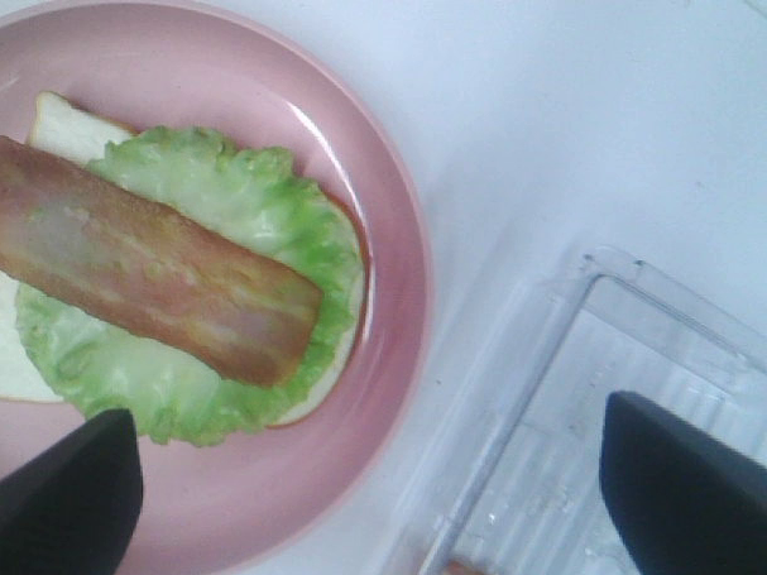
- How far am I from the lettuce leaf, measured at the fingertips, in cm?
= 12.7
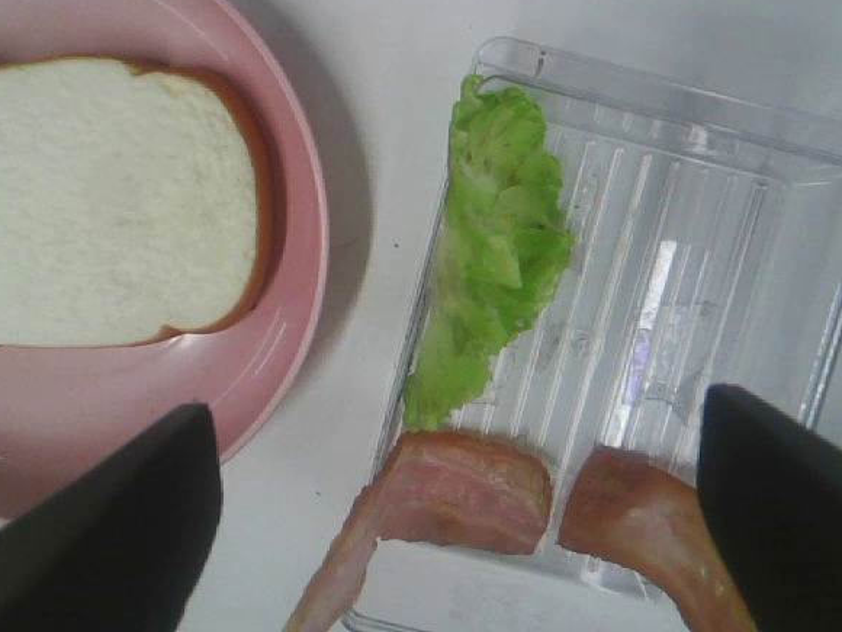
- How far am I from the bread slice, measured at the fingertips, in cm?
= 17.4
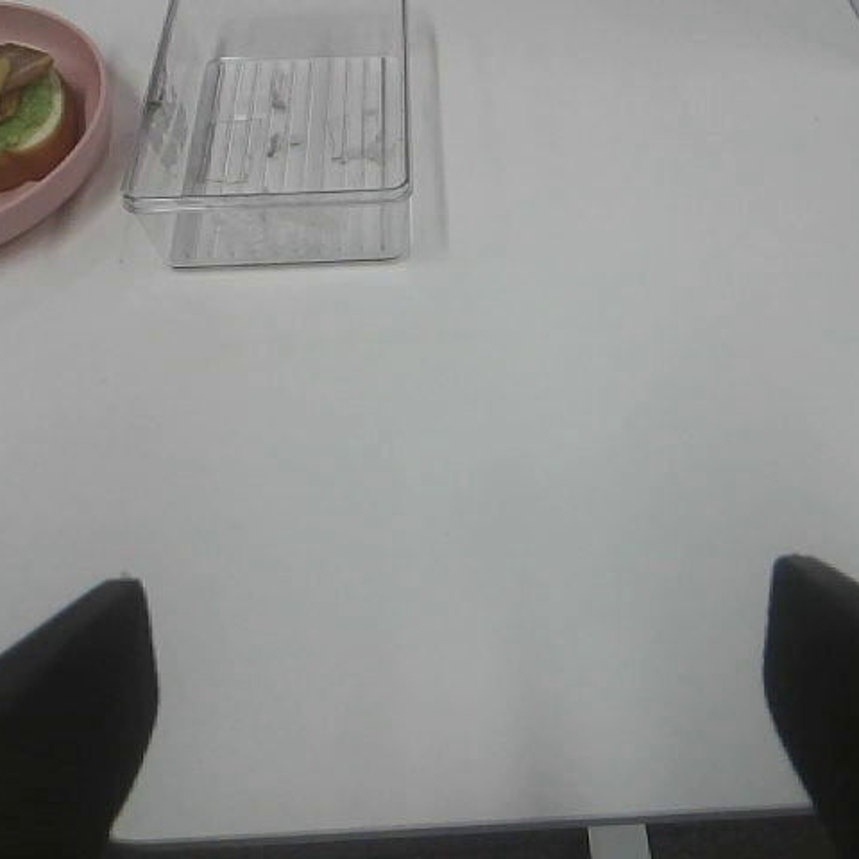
- How far am I from the bread slice, measured at the fingertips, in cm?
= 43.9
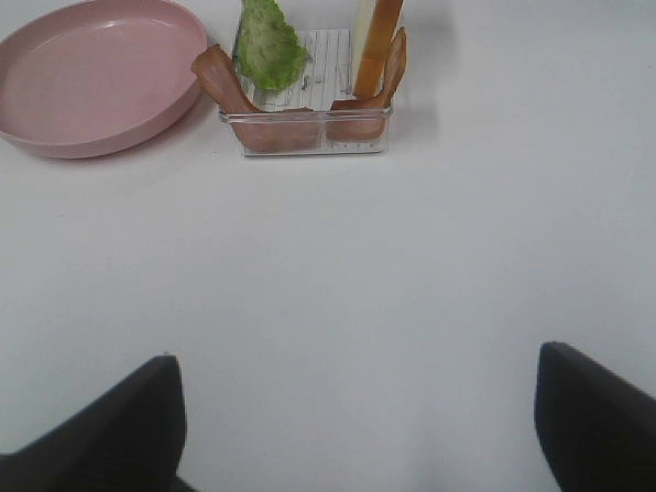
- How far am I from the cheese slice, measured at the fingertips, in cm?
= 35.9
